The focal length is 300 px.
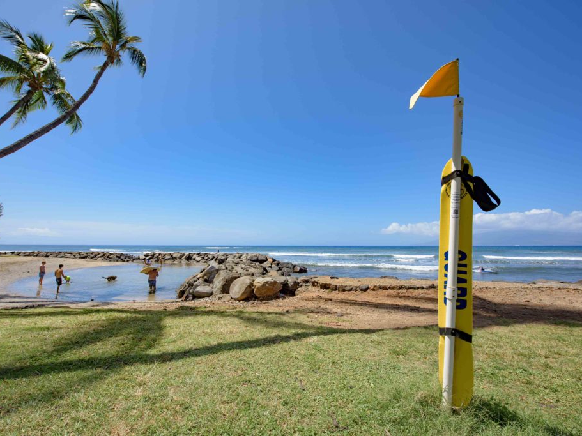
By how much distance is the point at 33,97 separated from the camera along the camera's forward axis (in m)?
11.7

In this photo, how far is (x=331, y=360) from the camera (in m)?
4.15

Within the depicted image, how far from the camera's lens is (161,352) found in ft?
14.6

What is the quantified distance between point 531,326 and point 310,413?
582cm

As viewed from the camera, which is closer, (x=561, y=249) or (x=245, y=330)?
(x=245, y=330)

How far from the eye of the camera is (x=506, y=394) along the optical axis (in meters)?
3.24

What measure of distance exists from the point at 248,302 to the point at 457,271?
7.73 metres

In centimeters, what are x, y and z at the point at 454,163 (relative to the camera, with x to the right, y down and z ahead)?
(145, -49, 271)

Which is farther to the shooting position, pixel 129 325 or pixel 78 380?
pixel 129 325

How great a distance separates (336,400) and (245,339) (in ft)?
8.03

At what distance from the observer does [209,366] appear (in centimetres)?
388

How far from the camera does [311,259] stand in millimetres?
44628

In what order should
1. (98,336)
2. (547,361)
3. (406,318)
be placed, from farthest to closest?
(406,318)
(98,336)
(547,361)

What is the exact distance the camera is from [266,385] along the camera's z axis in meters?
3.33

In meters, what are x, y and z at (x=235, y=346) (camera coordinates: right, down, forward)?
(-0.90, 2.07, 4.71)

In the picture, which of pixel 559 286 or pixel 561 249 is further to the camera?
pixel 561 249

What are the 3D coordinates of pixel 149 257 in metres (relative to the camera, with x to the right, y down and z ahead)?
(-20.55, 5.78, 42.08)

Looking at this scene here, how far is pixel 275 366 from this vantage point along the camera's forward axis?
3.90m

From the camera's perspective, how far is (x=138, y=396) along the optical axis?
9.93 ft

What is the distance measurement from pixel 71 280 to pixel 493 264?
39707 millimetres

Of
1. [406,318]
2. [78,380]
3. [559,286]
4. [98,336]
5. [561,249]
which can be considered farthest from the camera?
[561,249]

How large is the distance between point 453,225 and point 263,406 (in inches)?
96.9

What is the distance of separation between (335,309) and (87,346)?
18.8 feet
